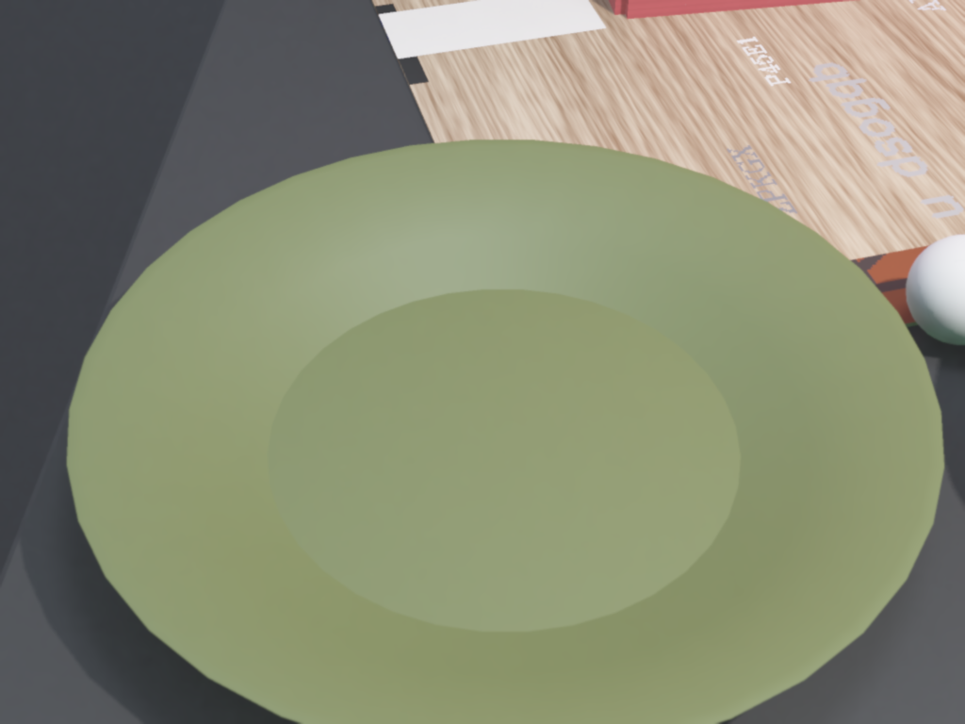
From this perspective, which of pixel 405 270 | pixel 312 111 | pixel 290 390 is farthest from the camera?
pixel 312 111

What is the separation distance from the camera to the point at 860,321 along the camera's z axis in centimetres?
34.6

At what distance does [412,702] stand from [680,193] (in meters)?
0.166

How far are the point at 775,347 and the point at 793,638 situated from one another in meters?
0.092

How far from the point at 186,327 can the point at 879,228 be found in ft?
0.617

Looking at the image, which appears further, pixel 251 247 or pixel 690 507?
pixel 251 247

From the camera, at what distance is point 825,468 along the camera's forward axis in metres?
0.323

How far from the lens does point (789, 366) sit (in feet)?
1.143

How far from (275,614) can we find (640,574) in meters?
0.076

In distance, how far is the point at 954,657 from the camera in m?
0.302

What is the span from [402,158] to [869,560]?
0.166m

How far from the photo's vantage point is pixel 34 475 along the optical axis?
1537mm

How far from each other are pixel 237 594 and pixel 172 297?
88 millimetres

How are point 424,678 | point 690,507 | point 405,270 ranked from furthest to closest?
point 405,270 → point 690,507 → point 424,678

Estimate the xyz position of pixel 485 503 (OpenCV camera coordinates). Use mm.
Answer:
(1, 31, 326)

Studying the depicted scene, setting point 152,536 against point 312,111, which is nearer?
point 152,536

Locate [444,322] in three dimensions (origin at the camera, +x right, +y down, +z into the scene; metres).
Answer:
(-0.010, -0.010, 0.370)

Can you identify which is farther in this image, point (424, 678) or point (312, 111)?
point (312, 111)

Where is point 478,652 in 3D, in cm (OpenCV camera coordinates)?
(-0.1, 5.7, 29.3)

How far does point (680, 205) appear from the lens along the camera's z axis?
0.382m

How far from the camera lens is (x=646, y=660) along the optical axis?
286 mm

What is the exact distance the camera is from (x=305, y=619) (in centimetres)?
29.5

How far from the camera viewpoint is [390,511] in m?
0.324
